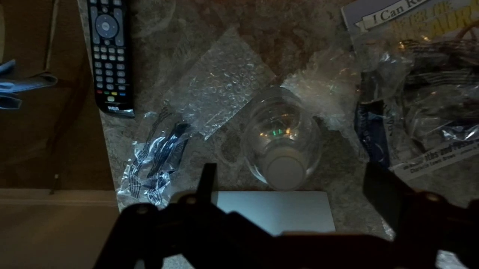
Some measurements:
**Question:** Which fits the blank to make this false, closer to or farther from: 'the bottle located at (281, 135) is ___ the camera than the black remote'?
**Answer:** farther from

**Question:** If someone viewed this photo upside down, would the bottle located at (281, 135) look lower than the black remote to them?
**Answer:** no

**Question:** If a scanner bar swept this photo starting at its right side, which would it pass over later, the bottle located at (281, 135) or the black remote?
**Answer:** the black remote

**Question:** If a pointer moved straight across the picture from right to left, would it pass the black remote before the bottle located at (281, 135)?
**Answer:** no

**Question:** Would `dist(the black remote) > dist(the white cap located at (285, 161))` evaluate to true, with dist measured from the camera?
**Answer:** yes

